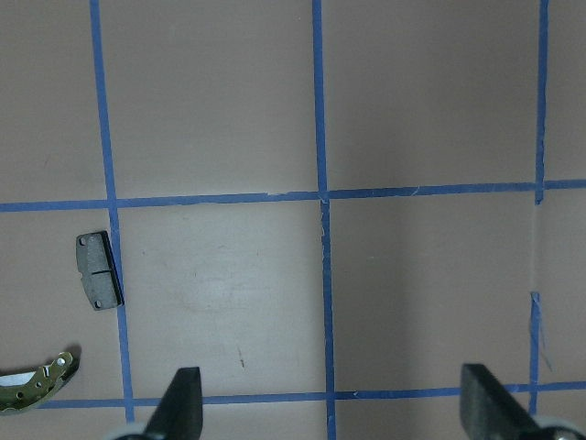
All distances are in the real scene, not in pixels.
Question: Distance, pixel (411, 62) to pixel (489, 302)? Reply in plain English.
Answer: distance from pixel (411, 62) to pixel (489, 302) is roughly 28.6 cm

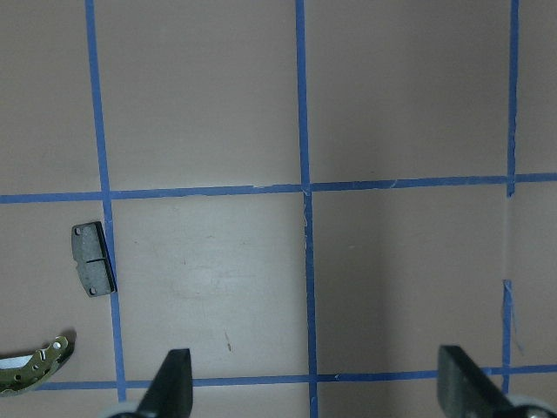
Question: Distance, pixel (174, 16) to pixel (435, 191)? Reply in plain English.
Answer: distance from pixel (174, 16) to pixel (435, 191) is roughly 36.4 cm

